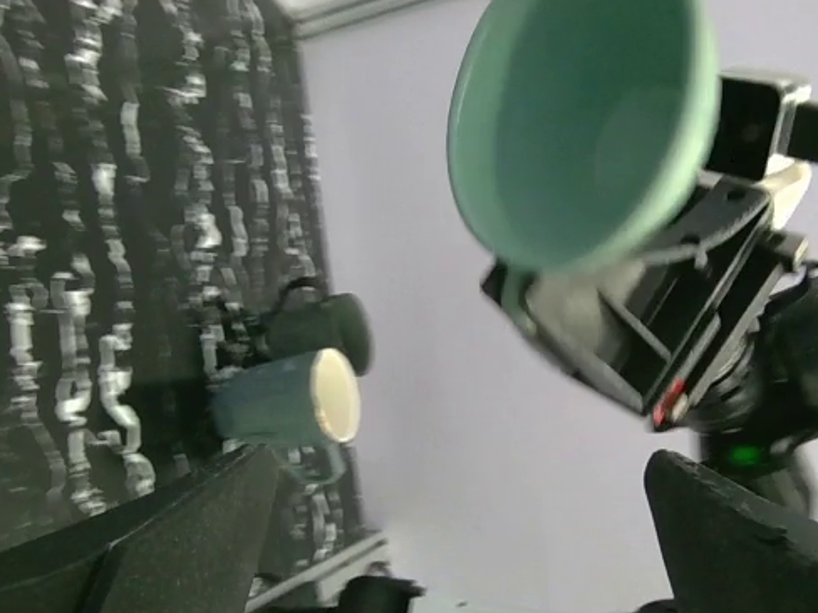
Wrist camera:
Operator: How much farther forward along the gripper's pointing direction is the mint-green handled cup at 584,119 than the fingertips?
Robot: Roughly 0.120 meters.
Operator: how much do we shift the wrist sideways to center the fingers on the mint-green handled cup at 584,119
Robot: Right by 0.038 meters.
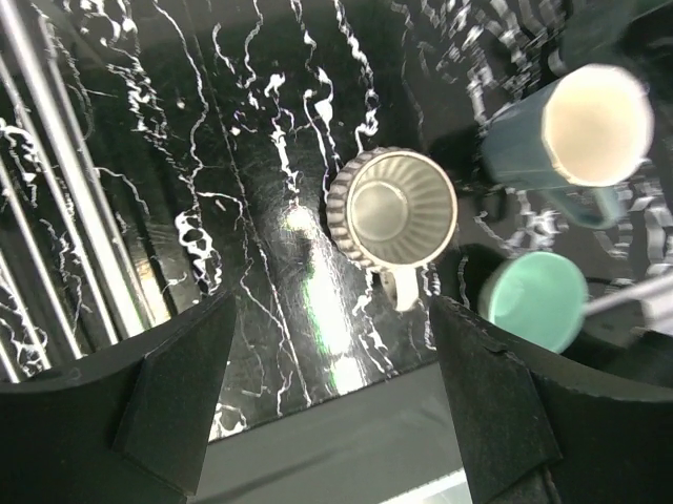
Operator: How much farther forward along the gripper's pointing direction is the mint-green handled cup at 533,296 than the fingertips?
Robot: Roughly 0.144 meters.
Operator: how much do we shift the wrist sideways to center the fingers on the mint-green handled cup at 533,296
Robot: Right by 0.189 meters.
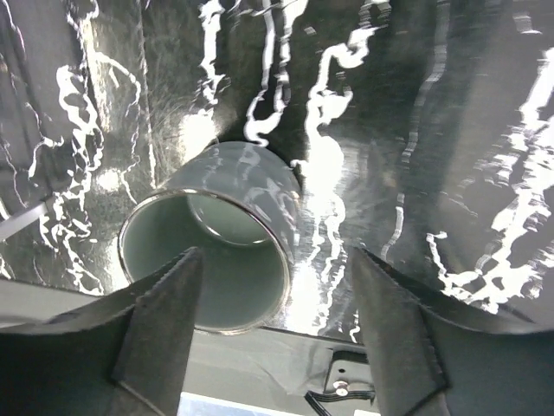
Operator: How much farther forward along the gripper's pointing direction is the grey-teal cup at 229,197 than the fingertips?
Robot: Roughly 0.021 meters.
Operator: how much do we shift the wrist sideways to center the fingers on the grey-teal cup at 229,197
Robot: Left by 0.021 meters.
